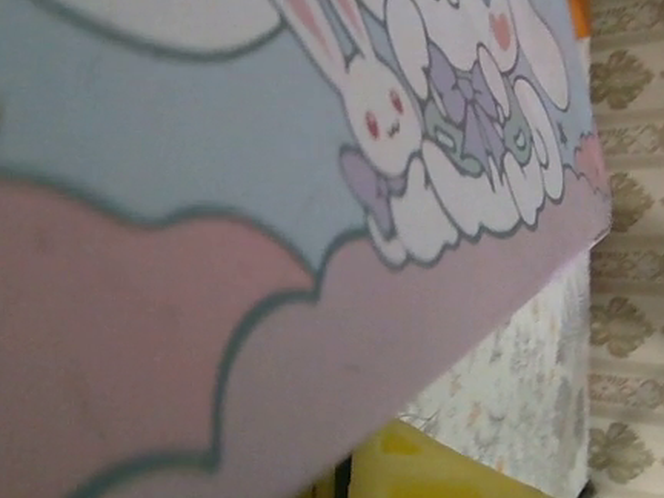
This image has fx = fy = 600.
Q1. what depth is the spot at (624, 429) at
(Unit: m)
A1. Roughly 0.680 metres.

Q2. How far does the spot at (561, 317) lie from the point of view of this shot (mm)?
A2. Roughly 538 millimetres.

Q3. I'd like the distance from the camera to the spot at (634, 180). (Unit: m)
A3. It's 0.683 metres away.

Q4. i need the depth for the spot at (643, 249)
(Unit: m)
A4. 0.675 metres.

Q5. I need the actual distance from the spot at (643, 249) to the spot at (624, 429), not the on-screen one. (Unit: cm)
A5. Looks like 20.1 centimetres.

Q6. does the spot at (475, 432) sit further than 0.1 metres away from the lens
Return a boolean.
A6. true

